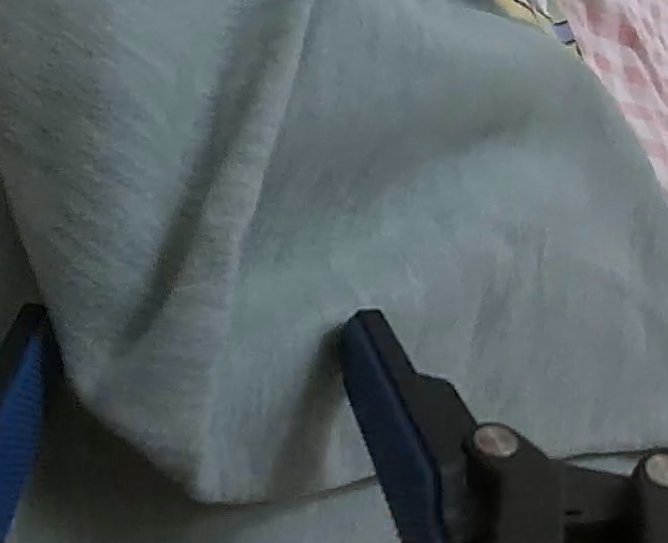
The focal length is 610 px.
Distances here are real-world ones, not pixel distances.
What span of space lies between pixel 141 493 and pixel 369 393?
0.176 feet

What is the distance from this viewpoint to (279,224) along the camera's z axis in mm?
138

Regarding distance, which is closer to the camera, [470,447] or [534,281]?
[470,447]

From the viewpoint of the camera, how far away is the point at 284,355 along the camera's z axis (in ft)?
0.42

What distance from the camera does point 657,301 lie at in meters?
0.28

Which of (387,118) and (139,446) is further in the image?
(387,118)

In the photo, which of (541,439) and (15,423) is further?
(541,439)

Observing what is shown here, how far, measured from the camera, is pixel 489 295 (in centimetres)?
19.0

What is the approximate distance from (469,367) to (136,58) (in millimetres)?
131

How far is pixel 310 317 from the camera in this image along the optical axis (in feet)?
0.45

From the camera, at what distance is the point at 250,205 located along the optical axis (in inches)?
4.36

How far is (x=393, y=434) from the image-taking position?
0.10 metres

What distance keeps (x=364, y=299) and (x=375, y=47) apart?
0.216 feet

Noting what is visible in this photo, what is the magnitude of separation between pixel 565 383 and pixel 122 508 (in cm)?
16.5

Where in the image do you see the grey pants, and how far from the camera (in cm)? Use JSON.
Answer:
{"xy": [125, 120], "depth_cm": 10.1}

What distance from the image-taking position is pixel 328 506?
149 mm

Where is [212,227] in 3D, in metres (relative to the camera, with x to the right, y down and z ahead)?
(-0.021, -0.008, 0.106)

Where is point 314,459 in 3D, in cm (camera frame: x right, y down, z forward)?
(-0.3, 4.2, 13.3)
